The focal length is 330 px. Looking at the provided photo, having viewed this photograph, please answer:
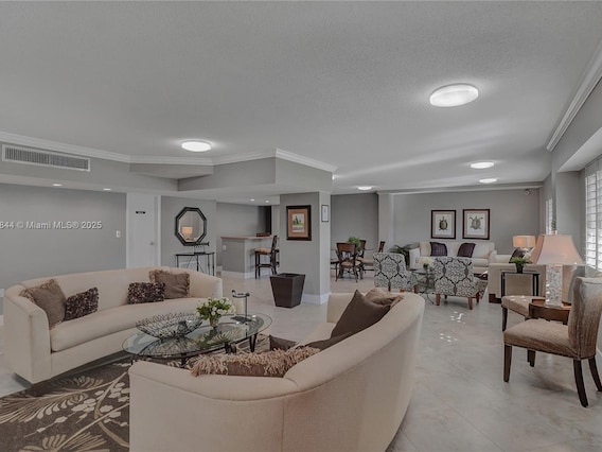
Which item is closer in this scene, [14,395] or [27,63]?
[27,63]

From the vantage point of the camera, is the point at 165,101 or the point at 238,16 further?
the point at 165,101

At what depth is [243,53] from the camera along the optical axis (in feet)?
6.84

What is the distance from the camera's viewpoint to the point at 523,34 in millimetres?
1860

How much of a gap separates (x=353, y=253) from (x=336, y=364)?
7040 millimetres

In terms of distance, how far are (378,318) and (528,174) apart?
6.54 meters

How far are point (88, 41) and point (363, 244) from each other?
28.4 feet

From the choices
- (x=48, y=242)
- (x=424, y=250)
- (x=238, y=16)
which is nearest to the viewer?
(x=238, y=16)

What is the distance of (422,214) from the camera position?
998 cm

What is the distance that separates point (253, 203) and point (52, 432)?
8546mm

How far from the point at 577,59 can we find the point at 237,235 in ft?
31.9

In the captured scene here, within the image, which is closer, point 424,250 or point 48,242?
point 48,242

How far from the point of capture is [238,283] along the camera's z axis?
795 cm

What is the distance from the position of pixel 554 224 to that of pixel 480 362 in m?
2.37

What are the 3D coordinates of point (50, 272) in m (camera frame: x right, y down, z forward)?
(-3.97, 0.73, 5.23)

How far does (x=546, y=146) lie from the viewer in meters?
4.49

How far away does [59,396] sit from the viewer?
108 inches

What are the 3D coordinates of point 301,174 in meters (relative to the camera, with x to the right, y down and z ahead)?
(0.01, -0.84, 5.32)

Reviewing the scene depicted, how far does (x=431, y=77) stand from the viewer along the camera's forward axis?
2.41 m

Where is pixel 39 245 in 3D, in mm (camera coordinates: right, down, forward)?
(-4040, 303, 5113)

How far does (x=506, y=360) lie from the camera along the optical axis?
9.54 ft

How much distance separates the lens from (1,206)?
15.6 feet

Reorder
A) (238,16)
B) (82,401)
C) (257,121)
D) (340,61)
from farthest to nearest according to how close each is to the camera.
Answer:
(257,121) → (82,401) → (340,61) → (238,16)
